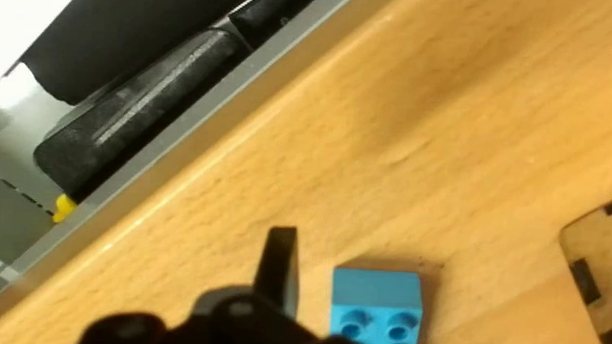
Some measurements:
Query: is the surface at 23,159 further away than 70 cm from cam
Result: No.
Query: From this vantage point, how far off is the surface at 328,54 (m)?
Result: About 0.175 m.
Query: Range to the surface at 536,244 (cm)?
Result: About 20.3 cm.
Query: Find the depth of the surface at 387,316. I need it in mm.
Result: About 199 mm.
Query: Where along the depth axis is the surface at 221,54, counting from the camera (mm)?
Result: About 310 mm.
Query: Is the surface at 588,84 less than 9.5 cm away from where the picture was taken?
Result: No.
